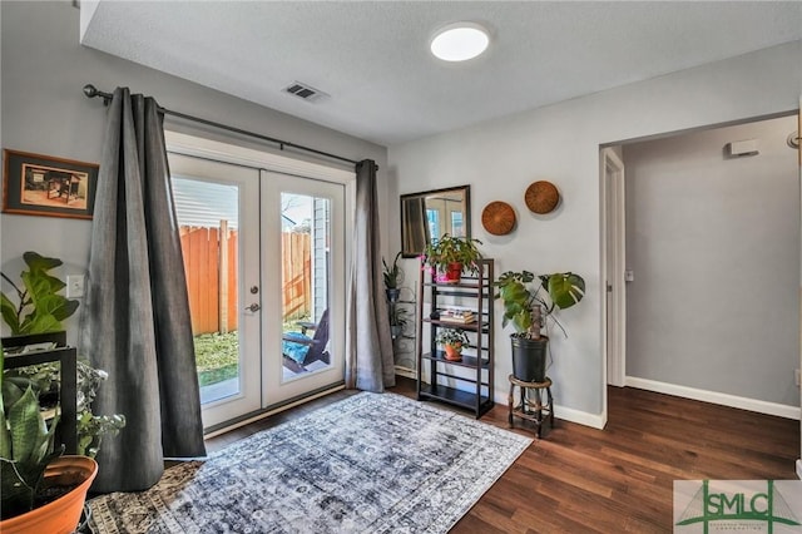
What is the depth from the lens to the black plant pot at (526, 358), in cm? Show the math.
Edges: (528, 337), (529, 382)
Real size parallel to the image plane ≈ 32.7 cm
Size in the image = √((529 − 528)² + (382 − 337)²) = 45 px
Focal length ≈ 360 px
Distance from the camera = focal length × real size / size in the image = 360 × 32.7 / 45 = 261.6 cm
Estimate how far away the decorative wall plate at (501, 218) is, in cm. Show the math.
Edges: (480, 219), (516, 219)
Real size parallel to the image plane ≈ 30.0 cm
Size in the image = 516 − 480 = 36 px
Distance from the camera = focal length × real size / size in the image = 360 × 30.0 / 36 = 300.0 cm
